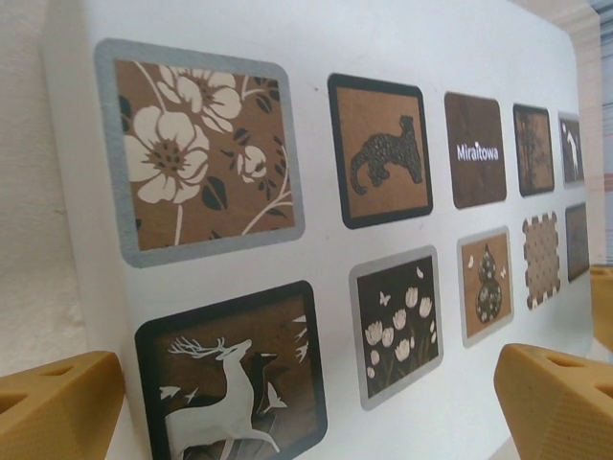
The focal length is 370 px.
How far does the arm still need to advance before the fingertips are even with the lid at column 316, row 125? 2.7cm
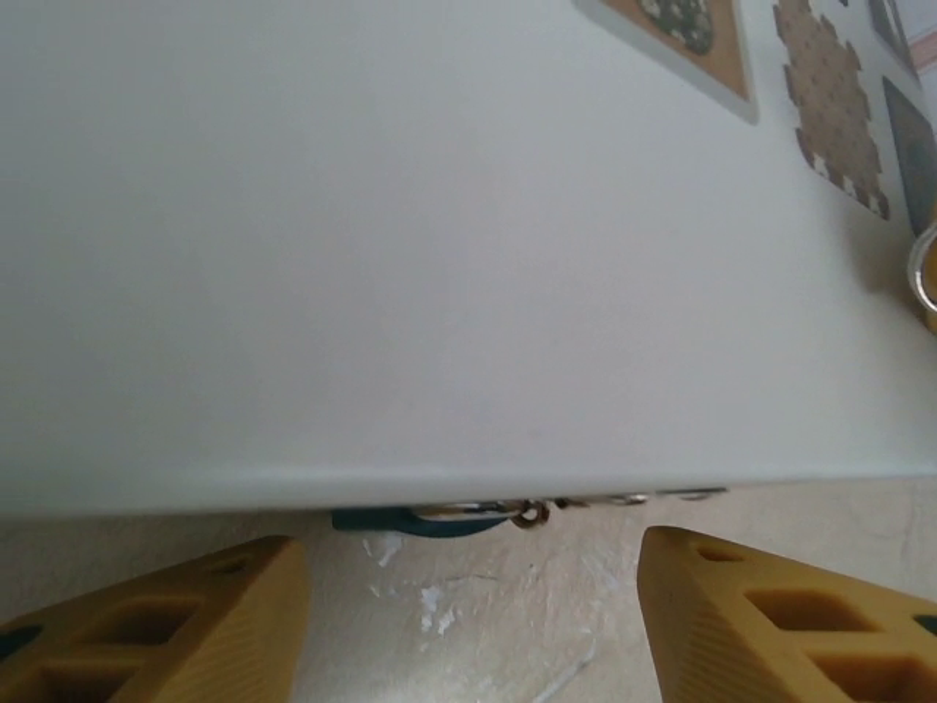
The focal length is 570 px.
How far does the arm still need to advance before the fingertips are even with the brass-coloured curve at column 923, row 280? 1.1cm
